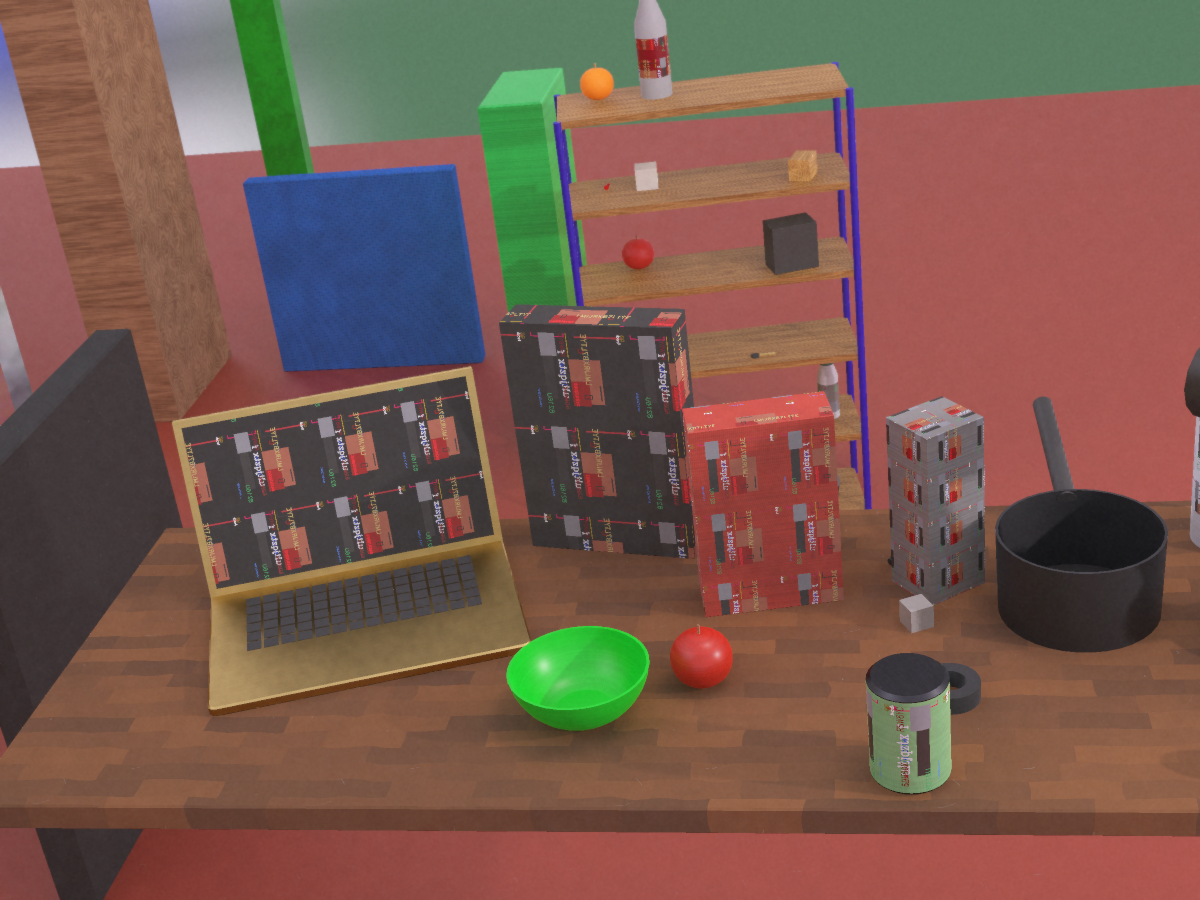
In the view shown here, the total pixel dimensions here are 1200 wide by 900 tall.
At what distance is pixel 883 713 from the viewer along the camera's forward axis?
1472 millimetres

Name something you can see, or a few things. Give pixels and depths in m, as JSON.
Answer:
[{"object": "can", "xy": [909, 723], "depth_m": 1.464}, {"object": "box", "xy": [936, 499], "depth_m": 1.715}]

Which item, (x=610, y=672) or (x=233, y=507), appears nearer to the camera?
(x=610, y=672)

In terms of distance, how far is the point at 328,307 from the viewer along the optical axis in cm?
439.2

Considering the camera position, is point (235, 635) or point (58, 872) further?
point (58, 872)

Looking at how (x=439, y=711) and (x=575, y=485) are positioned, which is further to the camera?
(x=575, y=485)

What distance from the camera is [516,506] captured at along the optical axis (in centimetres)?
368.9

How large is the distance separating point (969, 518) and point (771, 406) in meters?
0.243

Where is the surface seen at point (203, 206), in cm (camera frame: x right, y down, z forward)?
(-141.5, -86.9, 591.4)

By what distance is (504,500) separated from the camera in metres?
3.720

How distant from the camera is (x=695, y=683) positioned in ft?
5.460

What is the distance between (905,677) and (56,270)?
179.83 inches

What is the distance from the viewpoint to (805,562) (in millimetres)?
1775

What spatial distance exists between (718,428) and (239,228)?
166.80 inches

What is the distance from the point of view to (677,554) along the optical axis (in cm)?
191.5

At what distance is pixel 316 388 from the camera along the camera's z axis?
4.385 metres

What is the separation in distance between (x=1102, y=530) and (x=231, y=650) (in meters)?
0.955

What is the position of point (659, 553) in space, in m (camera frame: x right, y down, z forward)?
(0.069, 0.120, 1.923)
